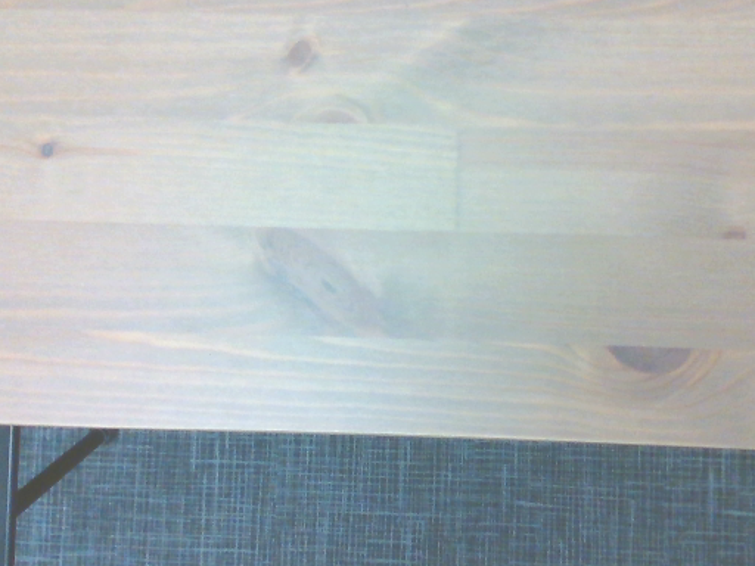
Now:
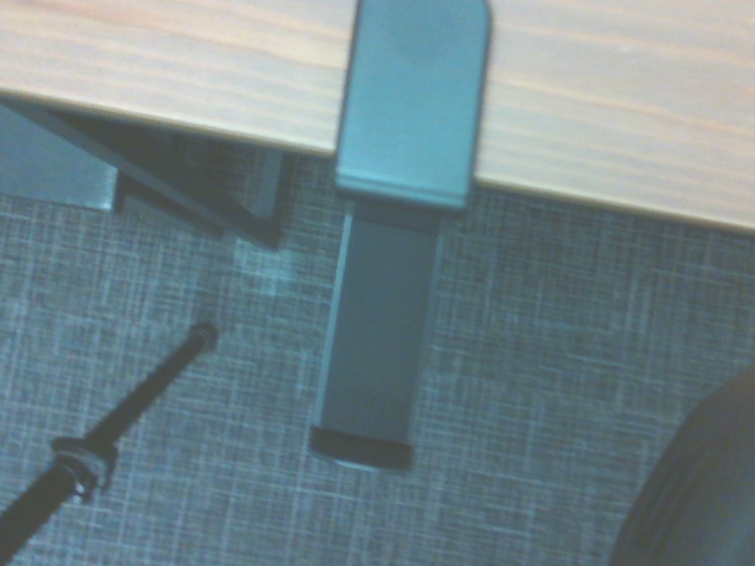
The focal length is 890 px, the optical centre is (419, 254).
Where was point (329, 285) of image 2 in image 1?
hidden
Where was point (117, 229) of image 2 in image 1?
hidden
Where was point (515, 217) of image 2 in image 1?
hidden
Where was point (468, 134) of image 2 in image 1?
out of view
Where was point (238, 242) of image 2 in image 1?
hidden
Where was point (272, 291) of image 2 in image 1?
hidden
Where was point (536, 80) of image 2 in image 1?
out of view
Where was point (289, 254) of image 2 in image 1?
hidden
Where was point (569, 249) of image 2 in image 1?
hidden
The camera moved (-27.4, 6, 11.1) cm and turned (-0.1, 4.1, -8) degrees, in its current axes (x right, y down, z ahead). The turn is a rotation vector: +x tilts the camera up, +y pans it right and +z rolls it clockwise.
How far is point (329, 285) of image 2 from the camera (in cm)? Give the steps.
Match in image 1: hidden, so can't triangulate
Depth by eye ≈ 100.7 cm
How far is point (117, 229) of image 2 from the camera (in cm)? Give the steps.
Match in image 1: hidden, so can't triangulate
Depth by eye ≈ 100.1 cm
